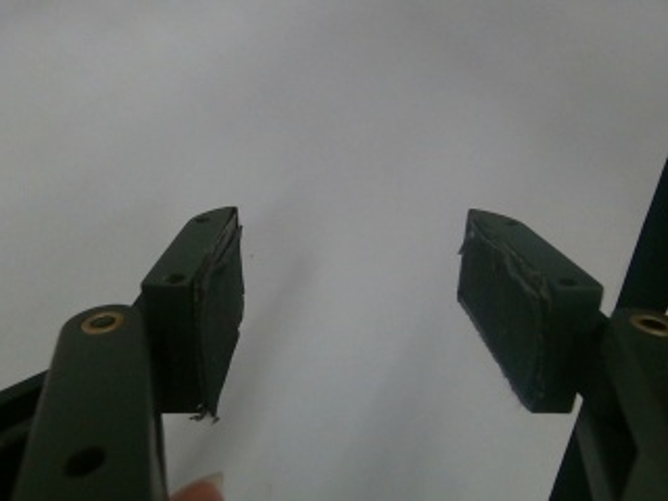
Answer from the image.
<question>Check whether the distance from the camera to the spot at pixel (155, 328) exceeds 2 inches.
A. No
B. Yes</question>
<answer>B</answer>
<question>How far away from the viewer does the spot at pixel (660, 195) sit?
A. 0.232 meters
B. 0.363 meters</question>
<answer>B</answer>
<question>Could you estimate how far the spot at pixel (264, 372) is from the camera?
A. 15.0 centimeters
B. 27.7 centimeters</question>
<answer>A</answer>
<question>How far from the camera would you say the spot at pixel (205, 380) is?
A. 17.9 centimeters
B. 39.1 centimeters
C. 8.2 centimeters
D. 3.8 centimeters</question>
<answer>C</answer>
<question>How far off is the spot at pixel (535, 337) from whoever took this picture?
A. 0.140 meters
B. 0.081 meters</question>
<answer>B</answer>
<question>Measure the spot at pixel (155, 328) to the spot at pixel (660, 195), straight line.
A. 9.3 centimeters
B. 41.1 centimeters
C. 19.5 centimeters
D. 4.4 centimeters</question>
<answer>B</answer>
